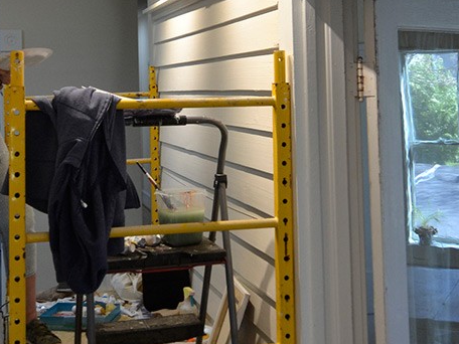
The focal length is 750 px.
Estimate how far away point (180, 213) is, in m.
2.227
